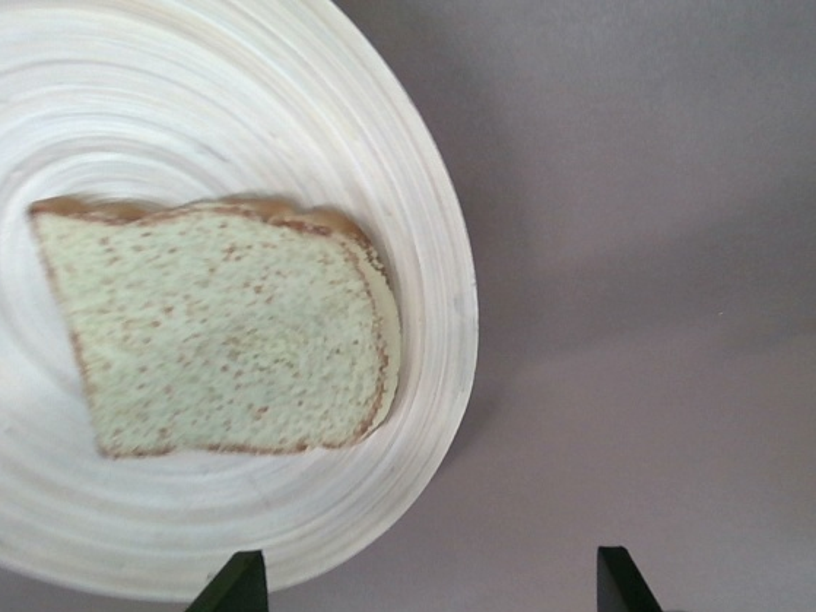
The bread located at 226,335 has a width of 14 centimetres.
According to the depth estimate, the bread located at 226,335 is 24 centimetres from the camera.
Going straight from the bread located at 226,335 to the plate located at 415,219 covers 10 centimetres.
